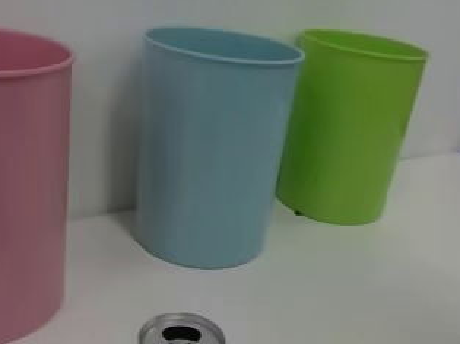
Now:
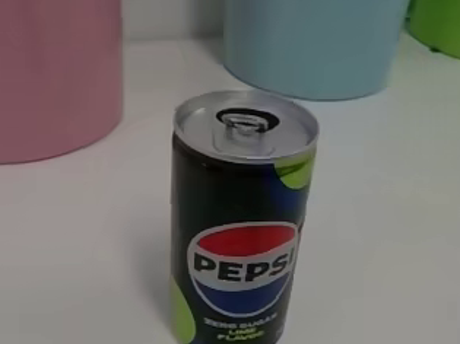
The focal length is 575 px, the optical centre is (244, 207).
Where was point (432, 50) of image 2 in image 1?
[296, 213]
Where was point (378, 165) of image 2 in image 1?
[262, 322]
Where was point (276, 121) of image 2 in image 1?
[199, 335]
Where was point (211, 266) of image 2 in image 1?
out of view
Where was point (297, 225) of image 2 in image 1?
out of view
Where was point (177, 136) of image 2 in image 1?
out of view
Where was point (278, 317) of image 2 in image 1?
out of view
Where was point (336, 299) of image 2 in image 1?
out of view
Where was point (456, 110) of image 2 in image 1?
[315, 267]
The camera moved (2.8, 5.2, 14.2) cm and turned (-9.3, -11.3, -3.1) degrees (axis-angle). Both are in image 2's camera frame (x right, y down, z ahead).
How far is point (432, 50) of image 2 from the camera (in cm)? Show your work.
Match in image 1: (296, 213)
Lens distortion: small
With the camera's turn undone = (296, 213) rotated by (9.3, 11.3, 3.1) degrees = (418, 123)
Disparity in y = 123 − 50 = 73 px
Pixels from centre = 123 − 207 = -84 px
Depth = (focal length × move down − pixels from centre × move ahead) / disparity = (575 × 5.2 − (-84) × 14.2) / 73 = (2990 − (-1192.8)) / 73 = 4182.8 / 73 = 57.3 cm
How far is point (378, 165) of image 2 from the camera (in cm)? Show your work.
Match in image 1: (262, 322)
Lens distortion: small
With the camera's turn undone = (262, 322) rotated by (9.3, 11.3, 3.1) degrees = (373, 232)
Disparity in y = 232 − 165 = 67 px
Pixels from centre = 232 − 207 = 25 px
Depth = (focal length × move down − pixels from centre × move ahead) / disparity = (575 × 5.2 − 25 × 14.2) / 67 = (2990 − 355) / 67 = 2635 / 67 = 39.3 cm
